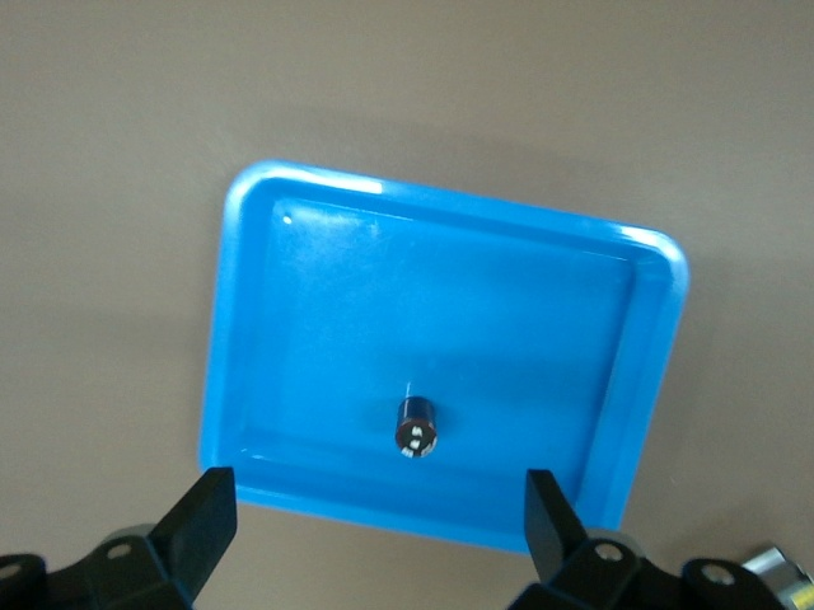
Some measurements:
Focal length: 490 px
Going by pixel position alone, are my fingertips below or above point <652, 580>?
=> above
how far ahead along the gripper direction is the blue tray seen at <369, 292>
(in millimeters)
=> approx. 224 mm
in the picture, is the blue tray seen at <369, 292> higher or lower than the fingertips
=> higher
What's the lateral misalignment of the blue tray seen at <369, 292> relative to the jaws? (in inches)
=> left: 0.9 in
